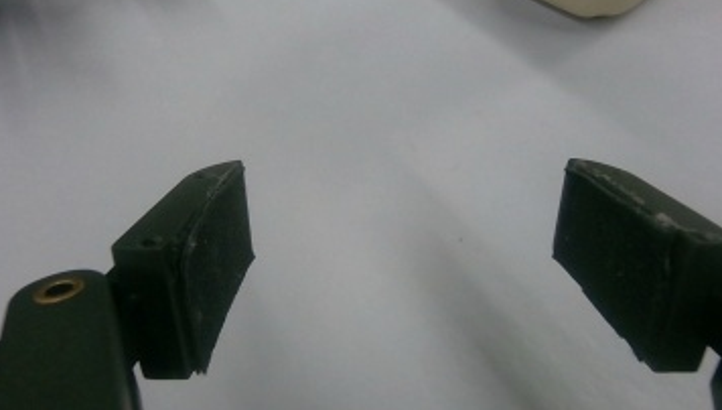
Estimate the distance between the camera and point (574, 329). Round it.

Approximately 14 centimetres.

Does the camera see point (142, 348) from a shorter distance than point (512, 201)? Reply YES or NO.

YES.

Which is at less depth: point (155, 281) or point (305, 88)?

Point (155, 281).

How distant is point (155, 281) from point (714, 116)? Round it.

Approximately 19 centimetres.

Check whether the distance from the camera to point (388, 124) is below 10 centimetres. Reply YES or NO.

NO.

